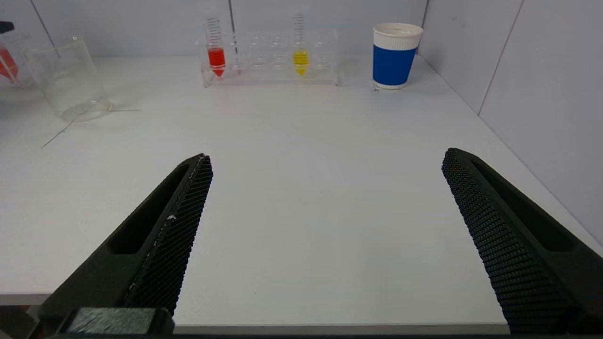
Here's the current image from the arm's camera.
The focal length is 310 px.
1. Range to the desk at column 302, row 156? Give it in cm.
36.6
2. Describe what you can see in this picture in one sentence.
Two black ridged gripper fingers are open over a white tabletop, with a clear rack holding tubes of red and yellow contents, a blue and white cup, and a clear container near the back.
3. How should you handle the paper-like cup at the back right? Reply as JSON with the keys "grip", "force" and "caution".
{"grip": "close the fingers around the sides of the cup", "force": "gentle", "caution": "keep it upright in case there is something inside, and avoid crushing the walls"}
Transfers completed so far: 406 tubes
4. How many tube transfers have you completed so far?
406 tubes
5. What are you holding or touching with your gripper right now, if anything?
Nothing; the gripper is empty.
